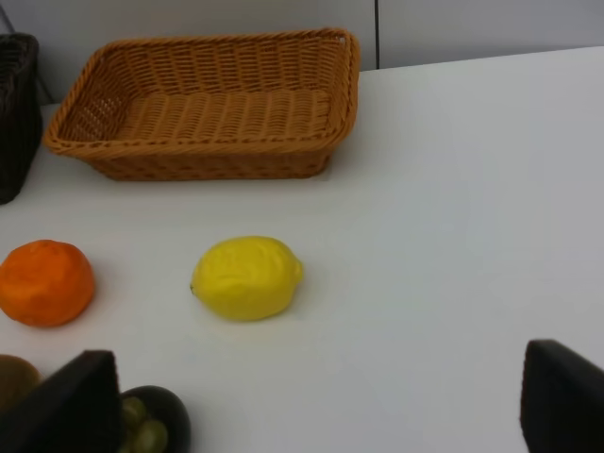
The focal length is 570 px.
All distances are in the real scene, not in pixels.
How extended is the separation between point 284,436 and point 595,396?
12.61 inches

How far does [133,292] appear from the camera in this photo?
487mm

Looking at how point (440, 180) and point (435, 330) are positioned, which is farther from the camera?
point (440, 180)

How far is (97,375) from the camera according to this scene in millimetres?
108

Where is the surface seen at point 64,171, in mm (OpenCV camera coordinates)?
(-251, -63, 612)

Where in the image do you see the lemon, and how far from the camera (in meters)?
(247, 277), 0.421 meters

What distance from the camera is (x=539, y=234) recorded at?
18.57 inches

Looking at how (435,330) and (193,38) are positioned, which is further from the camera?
(193,38)

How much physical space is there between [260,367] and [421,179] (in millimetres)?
235

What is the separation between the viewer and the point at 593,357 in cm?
39.3

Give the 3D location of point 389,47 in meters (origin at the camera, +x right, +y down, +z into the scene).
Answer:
(0.110, -0.224, 0.702)

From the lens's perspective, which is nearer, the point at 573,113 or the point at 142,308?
the point at 142,308

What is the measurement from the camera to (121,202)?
566 mm

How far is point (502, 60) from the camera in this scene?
0.65 metres

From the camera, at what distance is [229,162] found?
528 mm

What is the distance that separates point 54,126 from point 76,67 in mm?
214

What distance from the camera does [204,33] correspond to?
0.69 metres

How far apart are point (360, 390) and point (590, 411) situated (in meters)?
0.32
